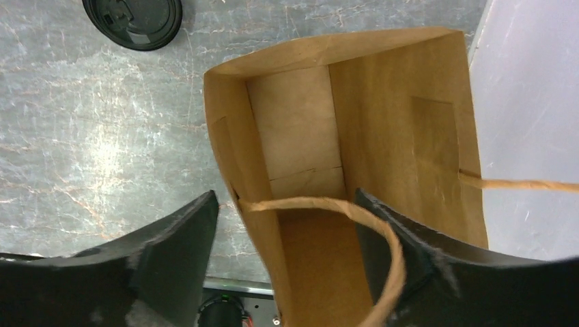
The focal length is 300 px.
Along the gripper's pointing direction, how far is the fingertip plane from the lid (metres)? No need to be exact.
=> 0.24
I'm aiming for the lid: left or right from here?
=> left
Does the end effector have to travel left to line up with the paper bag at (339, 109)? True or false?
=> false
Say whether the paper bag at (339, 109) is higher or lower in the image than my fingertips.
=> higher
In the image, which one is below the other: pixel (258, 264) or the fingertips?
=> pixel (258, 264)
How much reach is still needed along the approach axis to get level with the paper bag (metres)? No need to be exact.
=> 0.22
